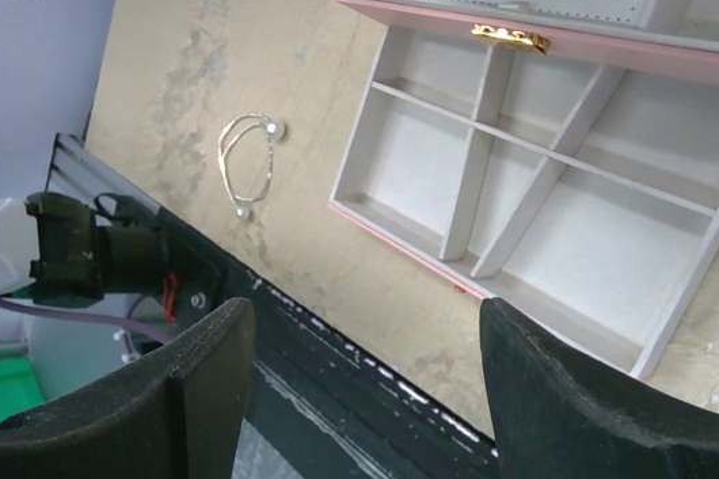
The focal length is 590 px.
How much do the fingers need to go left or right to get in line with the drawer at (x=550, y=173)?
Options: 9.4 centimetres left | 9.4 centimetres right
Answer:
9.4 centimetres right
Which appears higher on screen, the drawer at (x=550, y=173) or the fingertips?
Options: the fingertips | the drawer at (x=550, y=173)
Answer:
the drawer at (x=550, y=173)
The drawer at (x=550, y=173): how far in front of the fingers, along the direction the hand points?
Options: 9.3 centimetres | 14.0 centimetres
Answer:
14.0 centimetres
